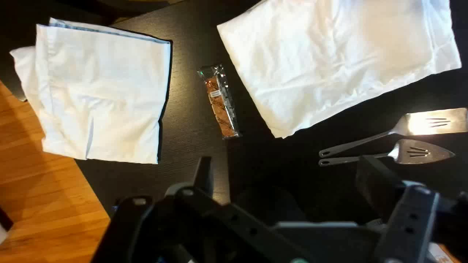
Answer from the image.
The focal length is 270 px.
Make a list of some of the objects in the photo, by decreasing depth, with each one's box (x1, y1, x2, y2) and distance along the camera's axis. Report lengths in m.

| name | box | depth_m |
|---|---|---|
| metal slotted spatula | [318, 139, 455, 166] | 0.580 |
| folded white cloth | [11, 19, 171, 164] | 0.558 |
| metal slotted spatula | [319, 108, 468, 157] | 0.546 |
| wrapped brown snack bar | [197, 64, 240, 139] | 0.535 |
| folded white cloth | [218, 0, 461, 138] | 0.511 |

